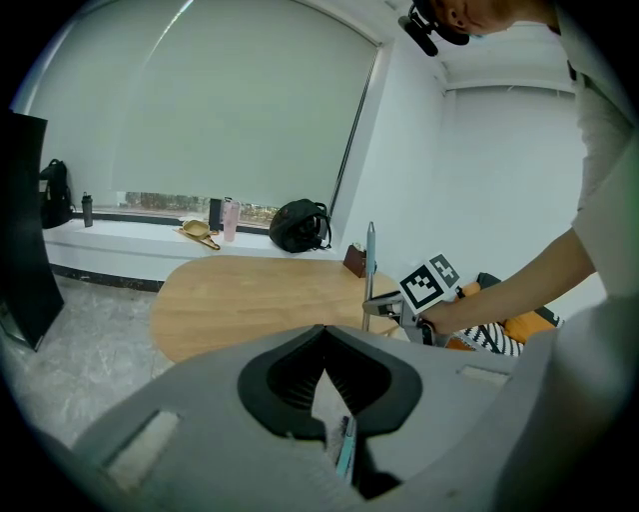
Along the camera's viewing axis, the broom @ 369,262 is 0.341 meters out.
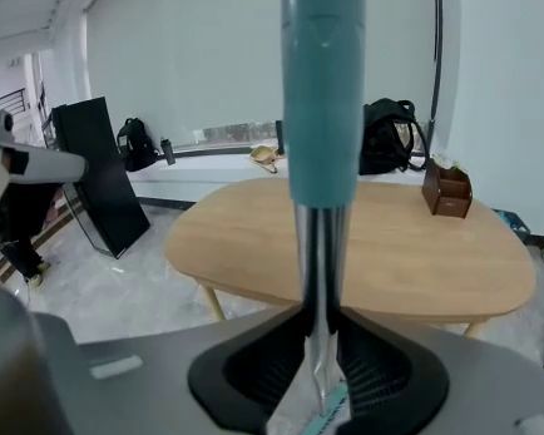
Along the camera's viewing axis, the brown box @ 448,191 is 0.360 meters out.
